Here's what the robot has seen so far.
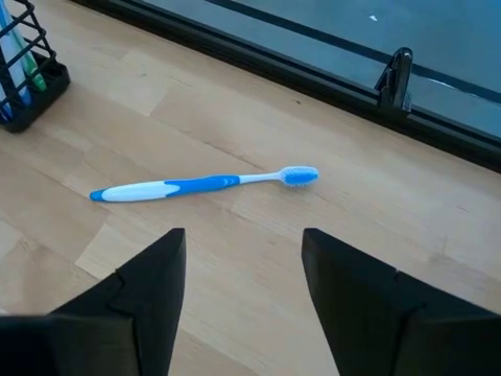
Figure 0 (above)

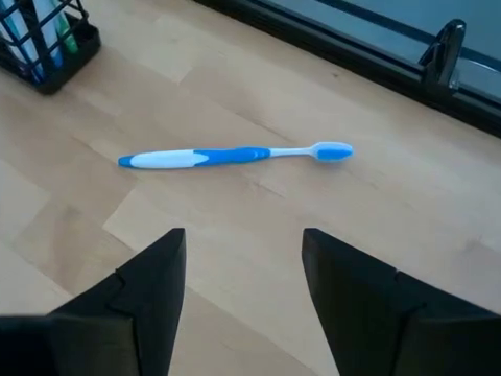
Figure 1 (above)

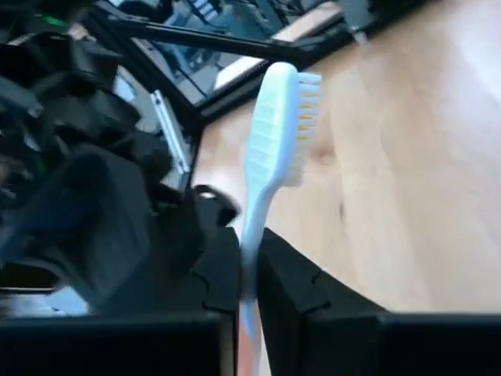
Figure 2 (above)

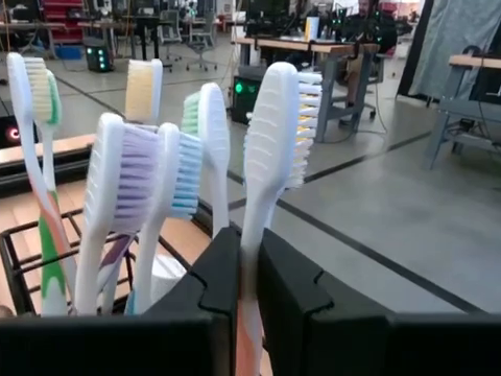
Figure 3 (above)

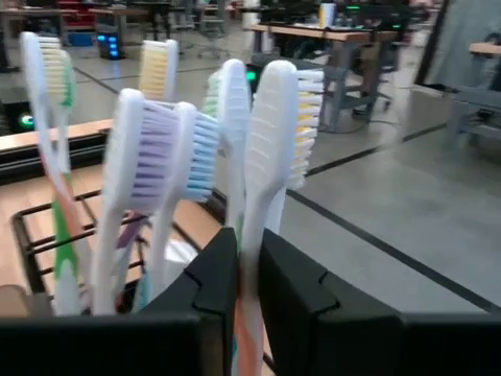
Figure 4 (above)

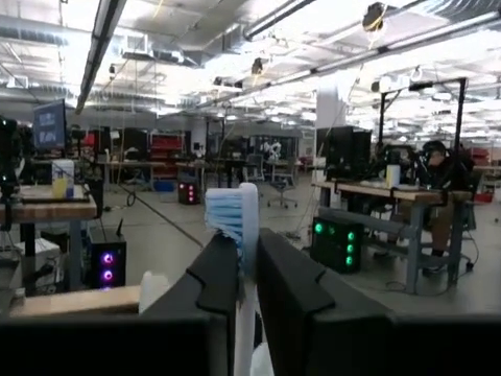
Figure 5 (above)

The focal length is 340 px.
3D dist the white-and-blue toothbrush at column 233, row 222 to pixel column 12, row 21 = 536 cm
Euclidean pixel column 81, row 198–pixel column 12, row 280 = 104 cm
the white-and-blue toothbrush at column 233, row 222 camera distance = 10 cm
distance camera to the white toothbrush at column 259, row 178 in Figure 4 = 9 cm
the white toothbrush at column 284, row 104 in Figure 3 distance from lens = 9 cm
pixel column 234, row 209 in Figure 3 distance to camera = 202 cm
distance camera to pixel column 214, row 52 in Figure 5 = 539 cm
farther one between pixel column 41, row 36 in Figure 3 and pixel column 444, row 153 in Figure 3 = pixel column 41, row 36 in Figure 3
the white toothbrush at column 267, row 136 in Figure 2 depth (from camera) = 9 cm
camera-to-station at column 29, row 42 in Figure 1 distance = 25 cm
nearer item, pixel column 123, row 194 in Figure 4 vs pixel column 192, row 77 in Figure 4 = pixel column 123, row 194 in Figure 4
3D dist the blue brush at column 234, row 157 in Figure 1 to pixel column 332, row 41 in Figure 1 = 15 cm
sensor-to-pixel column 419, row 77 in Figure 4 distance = 494 cm
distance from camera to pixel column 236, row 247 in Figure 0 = 25 cm
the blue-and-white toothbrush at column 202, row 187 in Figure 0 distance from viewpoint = 27 cm
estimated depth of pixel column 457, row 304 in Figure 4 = 143 cm
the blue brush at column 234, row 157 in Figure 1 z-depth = 26 cm
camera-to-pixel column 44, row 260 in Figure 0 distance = 23 cm
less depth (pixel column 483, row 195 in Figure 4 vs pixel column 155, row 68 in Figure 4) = pixel column 155, row 68 in Figure 4
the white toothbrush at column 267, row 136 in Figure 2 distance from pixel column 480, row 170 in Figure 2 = 25 cm
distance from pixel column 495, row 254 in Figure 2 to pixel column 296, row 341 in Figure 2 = 23 cm
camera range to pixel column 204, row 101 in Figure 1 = 29 cm
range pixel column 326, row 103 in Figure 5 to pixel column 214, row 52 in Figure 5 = 196 cm
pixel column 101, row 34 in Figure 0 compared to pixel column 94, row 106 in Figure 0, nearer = pixel column 94, row 106 in Figure 0
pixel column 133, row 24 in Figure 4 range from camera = 548 cm
